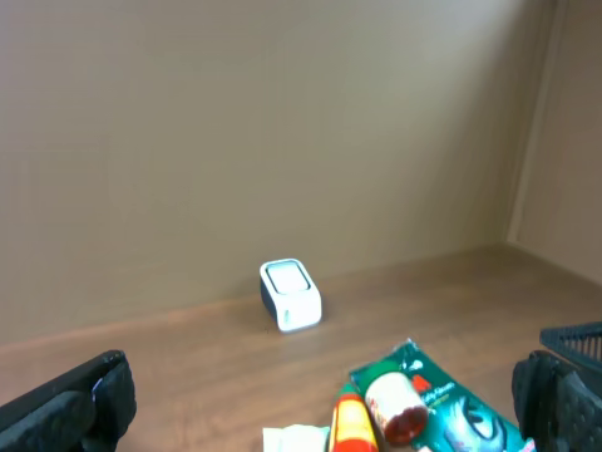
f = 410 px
range the surface at [192, 345] to the surface at [127, 244]: 21 cm
camera depth of the surface at [127, 244]: 73 cm
depth margin the surface at [143, 276] over the surface at [21, 191]: 12 cm
estimated depth of the surface at [192, 345]: 71 cm
the surface at [514, 229] vs the surface at [276, 23] depth delta: 40 cm
the surface at [295, 333] distance to camera: 74 cm
point-to-point distance the surface at [21, 191]–the surface at [295, 333]: 49 cm
